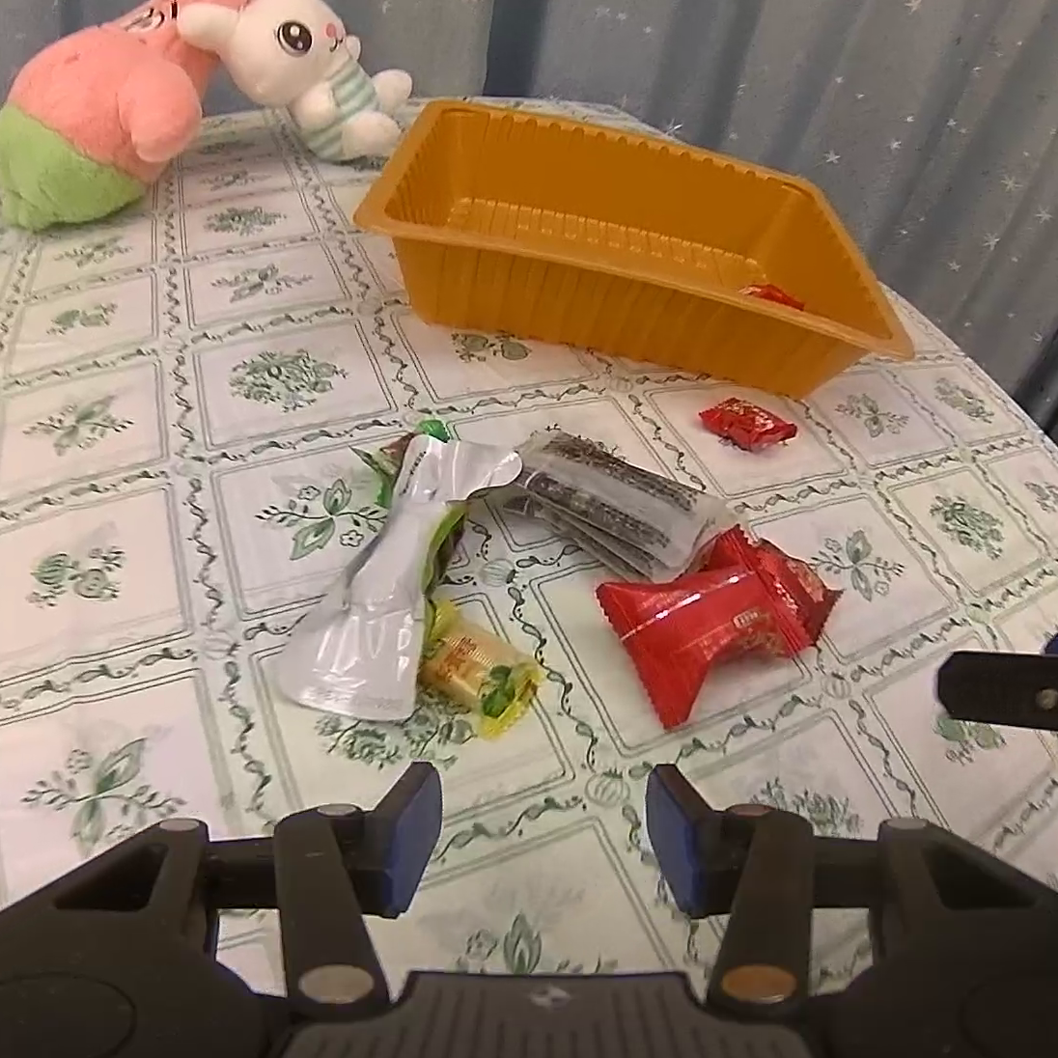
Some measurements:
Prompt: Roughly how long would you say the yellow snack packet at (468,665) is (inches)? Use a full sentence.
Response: Measured along its longest side, the yellow snack packet at (468,665) is about 1.5 inches.

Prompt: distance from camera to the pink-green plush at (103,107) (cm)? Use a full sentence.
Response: In this image, the depth of the pink-green plush at (103,107) is roughly 29.2 centimetres.

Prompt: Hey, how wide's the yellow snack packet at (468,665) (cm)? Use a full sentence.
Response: A grasp on the yellow snack packet at (468,665) requires a jaw opening of about 2.6 centimetres.

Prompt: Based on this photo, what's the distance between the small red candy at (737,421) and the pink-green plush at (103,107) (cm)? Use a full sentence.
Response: Measured point to point, the small red candy at (737,421) and the pink-green plush at (103,107) are 41.7 centimetres apart.

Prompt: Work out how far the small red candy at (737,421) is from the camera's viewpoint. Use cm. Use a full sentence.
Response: In this image, the depth of the small red candy at (737,421) is roughly 32.4 centimetres.

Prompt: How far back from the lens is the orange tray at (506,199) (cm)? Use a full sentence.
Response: The orange tray at (506,199) appears at a camera distance of 43.1 centimetres.

